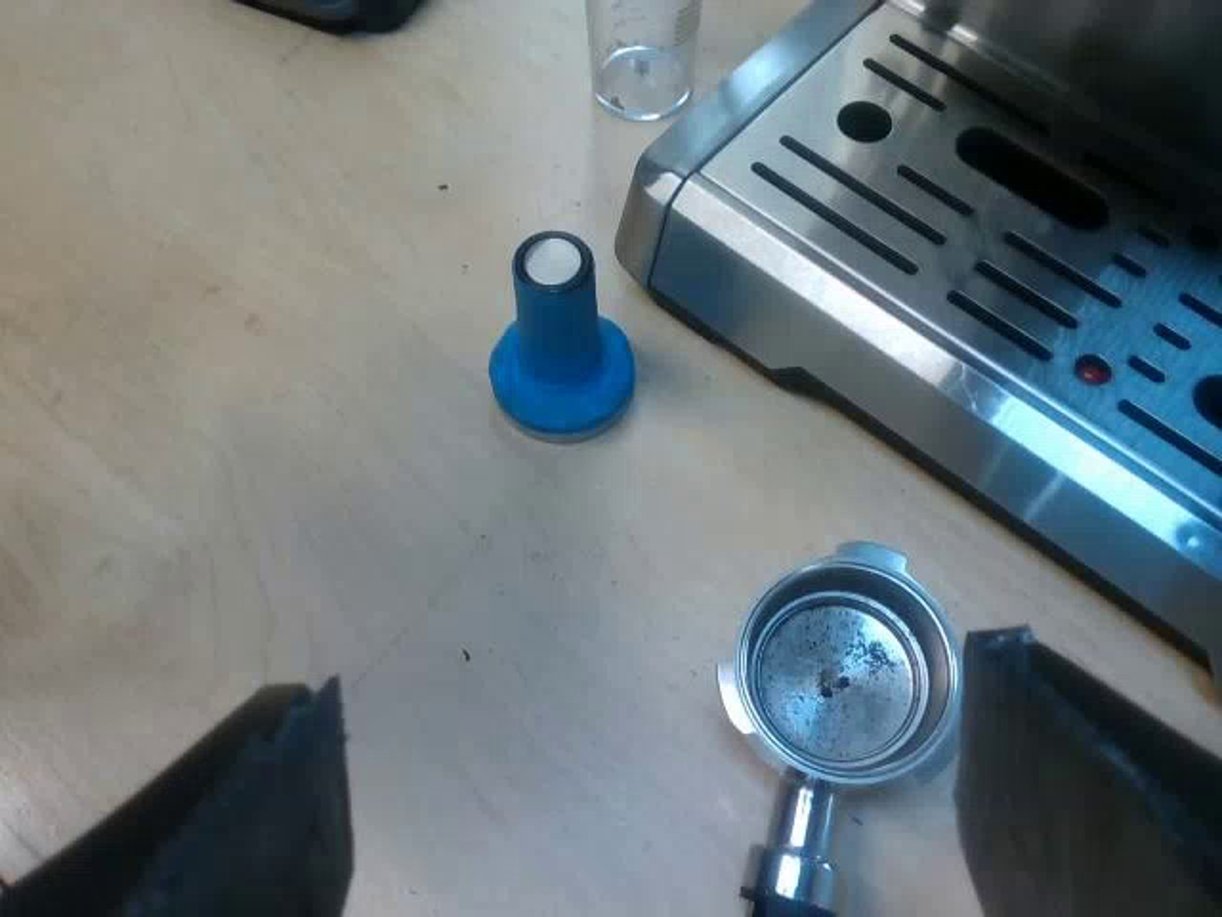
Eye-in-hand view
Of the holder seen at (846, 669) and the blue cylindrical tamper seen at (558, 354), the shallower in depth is the holder.
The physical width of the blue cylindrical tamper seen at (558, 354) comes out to 4cm.
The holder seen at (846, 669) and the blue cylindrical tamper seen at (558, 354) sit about 14cm from each other.
